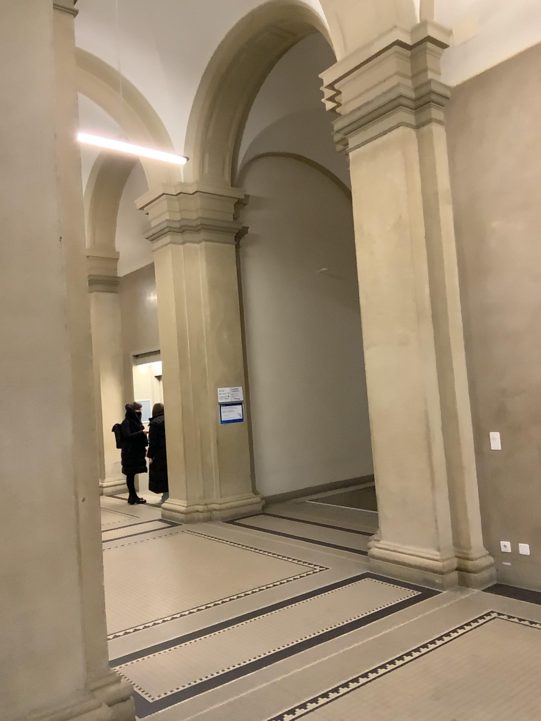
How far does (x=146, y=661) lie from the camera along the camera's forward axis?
376 centimetres

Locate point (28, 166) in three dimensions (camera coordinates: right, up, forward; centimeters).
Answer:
(-122, 94, 302)

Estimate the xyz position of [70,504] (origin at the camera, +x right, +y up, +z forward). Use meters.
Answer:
(-0.99, -0.75, 2.98)

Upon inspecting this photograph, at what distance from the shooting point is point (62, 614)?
2.92m

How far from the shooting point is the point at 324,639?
12.9ft

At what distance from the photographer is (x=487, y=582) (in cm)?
470

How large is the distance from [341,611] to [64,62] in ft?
13.1

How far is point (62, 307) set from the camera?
305 centimetres

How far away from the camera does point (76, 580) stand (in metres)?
3.00

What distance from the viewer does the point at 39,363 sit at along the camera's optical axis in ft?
9.67

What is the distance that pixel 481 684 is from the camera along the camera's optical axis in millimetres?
3266

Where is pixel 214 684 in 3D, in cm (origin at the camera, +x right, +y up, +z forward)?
(-31, -190, 342)

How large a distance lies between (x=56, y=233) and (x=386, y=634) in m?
3.23

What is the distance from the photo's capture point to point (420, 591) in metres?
4.66
